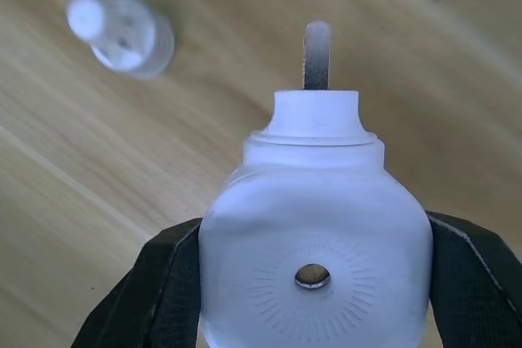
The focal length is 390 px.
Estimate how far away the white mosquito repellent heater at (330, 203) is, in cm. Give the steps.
Actual span ≈ 4.7 cm
Opposite edges: (215, 203), (418, 203)
Span in the image = 418 − 215 = 203 px
Distance from the camera = focal length × actual span / span in the image = 390 × 4.7 / 203 = 9.0 cm
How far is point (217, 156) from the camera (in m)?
0.156
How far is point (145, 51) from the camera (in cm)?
13.3
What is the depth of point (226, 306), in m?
0.090
